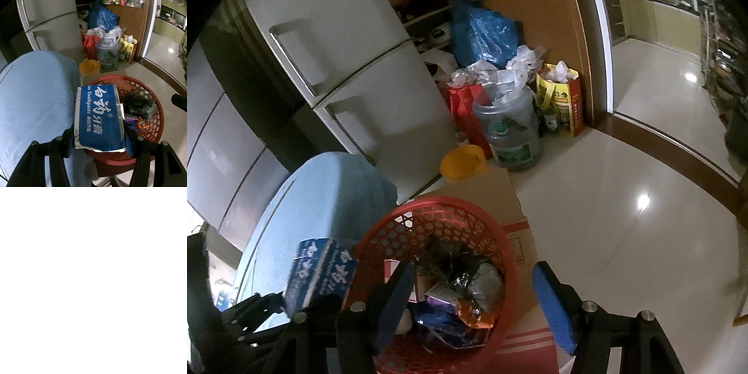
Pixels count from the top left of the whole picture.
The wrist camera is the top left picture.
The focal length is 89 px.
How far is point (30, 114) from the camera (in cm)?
15.4
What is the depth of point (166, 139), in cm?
60.4
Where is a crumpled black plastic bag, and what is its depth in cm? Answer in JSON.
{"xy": [139, 103], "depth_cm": 20.2}
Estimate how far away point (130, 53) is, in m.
0.947
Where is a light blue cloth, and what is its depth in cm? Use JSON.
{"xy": [26, 93], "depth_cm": 18.5}
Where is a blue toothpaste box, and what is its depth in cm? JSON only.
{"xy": [99, 116], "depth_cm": 9.8}
